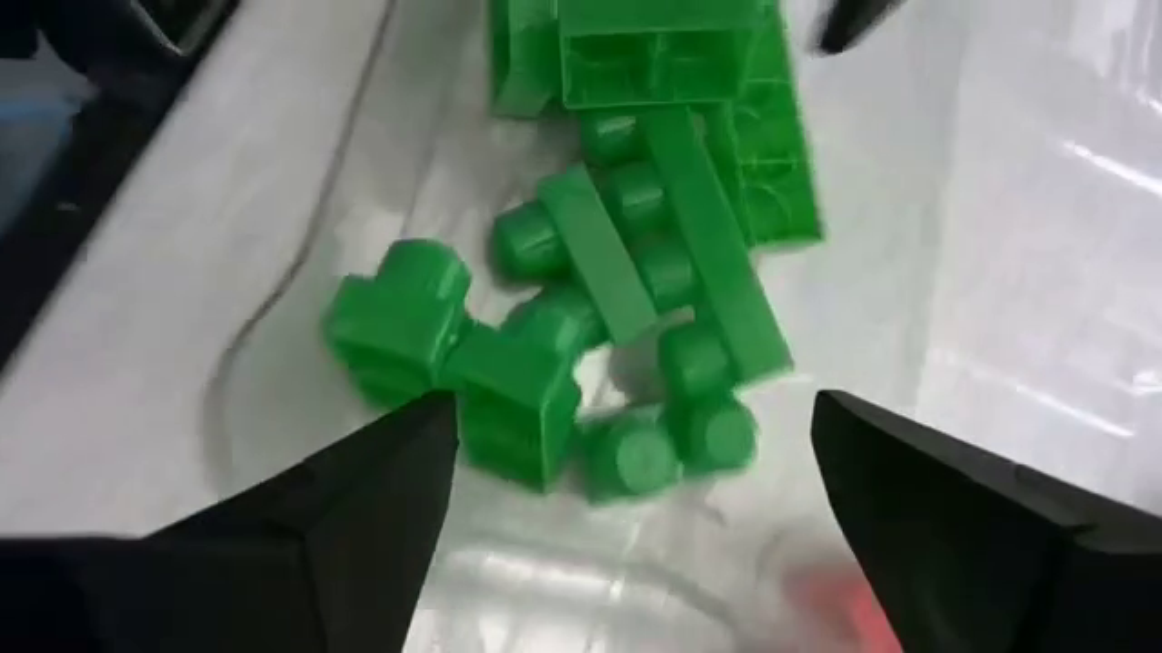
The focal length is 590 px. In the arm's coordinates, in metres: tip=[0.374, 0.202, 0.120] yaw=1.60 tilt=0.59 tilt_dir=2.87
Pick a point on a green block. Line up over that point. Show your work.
Green block: pixel (393, 323)
Going straight down, the gripper lands at: (547, 439)
Error right in the picture: about -0.051 m
Error up in the picture: about 0.030 m
Picture right, in the arm's axes = (cos(yaw), sin(yaw)) = (cos(1.60), sin(1.60)) = (-0.029, 1.000)
Picture up, in the arm's axes = (-sin(yaw), cos(yaw)) = (-1.000, -0.029)
Move = error right * picture right + error up * picture up = -0.051 * (-0.029, 1.000) + 0.030 * (-1.000, -0.029) = (-0.029, -0.052) m
Goal = tip + move = (0.374, 0.202) + (-0.029, -0.052) = (0.345, 0.150) m
Length of the move = sqrt((-0.029)^2 + (-0.052)^2) = 0.060 m
Lined up already (within 0.02 m)? 0.060 >= 0.02, so no
